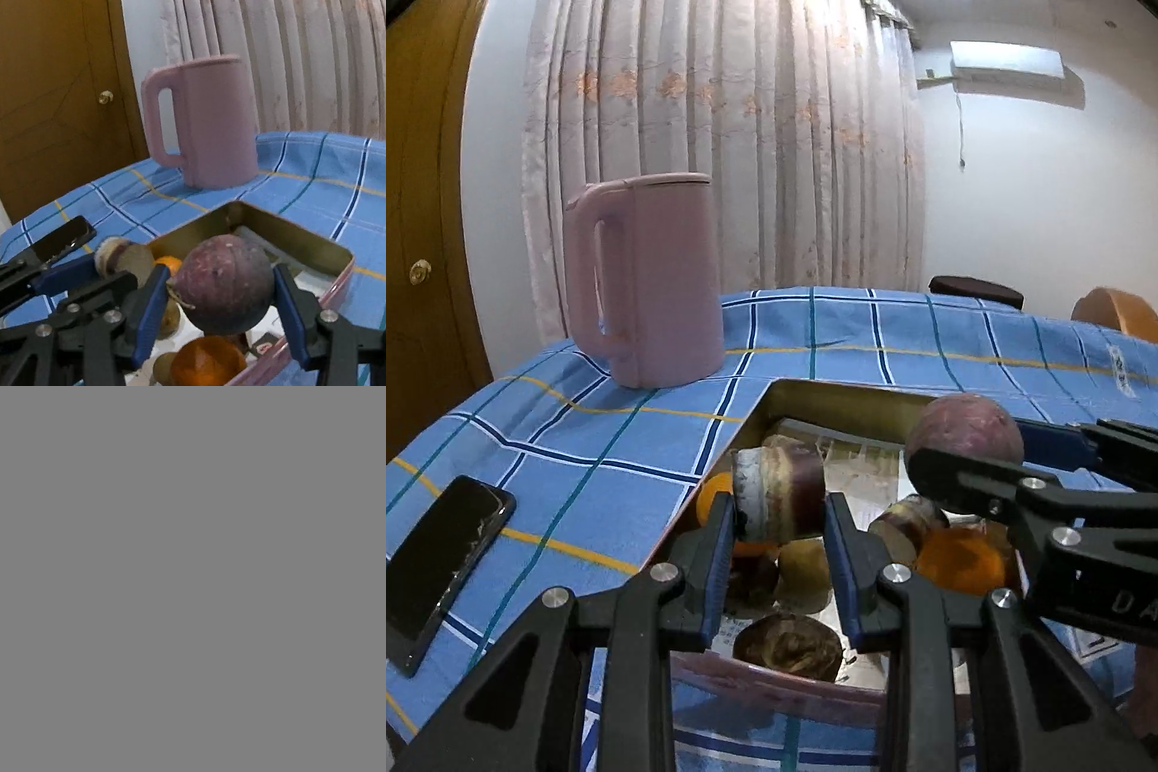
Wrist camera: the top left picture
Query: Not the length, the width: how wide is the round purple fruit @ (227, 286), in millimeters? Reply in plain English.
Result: From the image, the width of the round purple fruit @ (227, 286) is estimated at 45 mm.
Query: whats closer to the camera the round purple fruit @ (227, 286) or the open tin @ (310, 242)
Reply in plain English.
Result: Between the round purple fruit @ (227, 286) and the open tin @ (310, 242), the lens is nearest to the round purple fruit.
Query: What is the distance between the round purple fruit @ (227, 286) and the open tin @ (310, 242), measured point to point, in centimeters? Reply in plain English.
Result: The vector from the round purple fruit @ (227, 286) to the open tin @ (310, 242) has a length of 13.1 cm.
